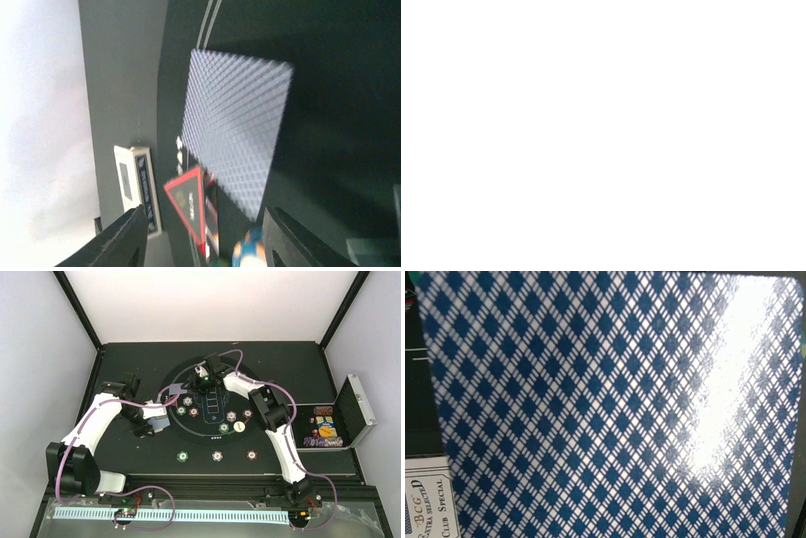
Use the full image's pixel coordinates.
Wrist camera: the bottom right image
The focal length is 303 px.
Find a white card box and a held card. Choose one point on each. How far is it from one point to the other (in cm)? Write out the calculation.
White card box: pixel (421, 506), depth ≈ 18.4 cm
Held card: pixel (613, 451), depth ≈ 5.5 cm
Offset across the image ≈ 13.4 cm
Depth offset = 18.4 - 5.5 = 12.9 cm
Distance = √(offset across the image² + depth offset²) = √(13.4² + 12.9²) = 18.6 cm
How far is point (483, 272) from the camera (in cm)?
4.7
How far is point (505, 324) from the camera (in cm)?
4.9
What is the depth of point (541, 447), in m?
0.054
